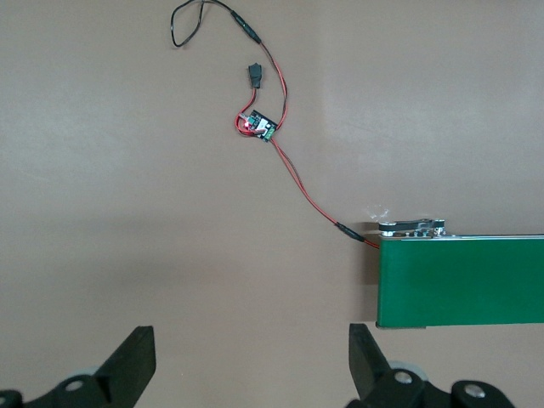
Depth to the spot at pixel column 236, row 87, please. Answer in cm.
That's 55.8 cm.

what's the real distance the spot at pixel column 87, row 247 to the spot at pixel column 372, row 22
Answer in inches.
Around 24.8 in, point to point.

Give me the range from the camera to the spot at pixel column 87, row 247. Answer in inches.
It's 22.9 in away.

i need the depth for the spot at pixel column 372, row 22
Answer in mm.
Estimated at 552 mm.

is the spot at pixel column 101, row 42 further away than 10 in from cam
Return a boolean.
True

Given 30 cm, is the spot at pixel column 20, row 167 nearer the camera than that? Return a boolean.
False

